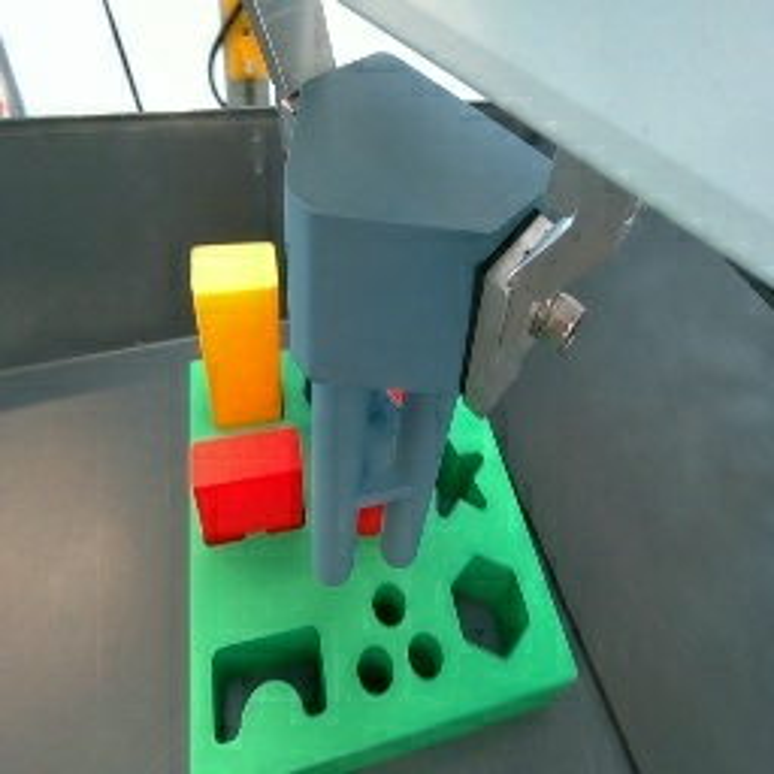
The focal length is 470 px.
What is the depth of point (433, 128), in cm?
12.4
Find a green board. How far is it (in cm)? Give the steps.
Position in the image: (291, 669)
Edge pixels: (192, 663), (529, 546)
Apparent size = √((529 − 192)² + (663 − 546)²) = 357 px
Actual size ≈ 22.5 cm
Depth = focal length × actual size ÷ apparent size = 470 × 22.5 ÷ 357 = 29.6 cm
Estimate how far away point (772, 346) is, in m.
0.317
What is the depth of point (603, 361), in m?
0.386
